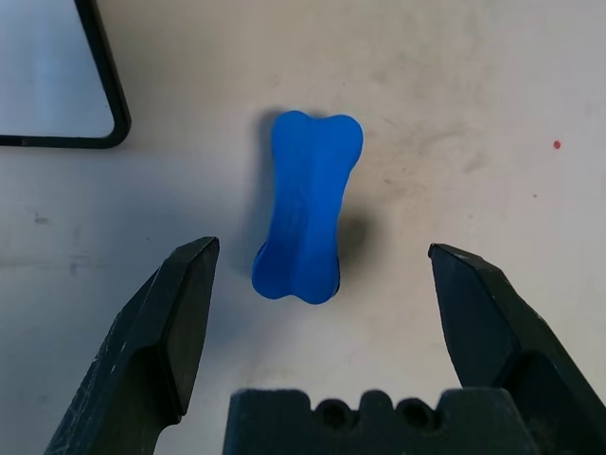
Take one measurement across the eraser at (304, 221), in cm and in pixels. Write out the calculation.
True size ≈ 6.4 cm
Endpoints: (295, 295), (319, 118)
Size in pixels = √((319 − 295)² + (295 − 118)²) = 179 px
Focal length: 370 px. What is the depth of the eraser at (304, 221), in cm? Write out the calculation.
Depth = focal length × true size / size in pixels = 370 × 6.4 / 179 = 13.2 cm
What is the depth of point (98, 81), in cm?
13.8
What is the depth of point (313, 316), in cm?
15.2
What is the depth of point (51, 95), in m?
0.138
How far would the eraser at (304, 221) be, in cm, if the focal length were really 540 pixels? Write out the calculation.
Depth = focal length × true size / size in pixels = 540 × 6.4 / 179 = 19.3 cm
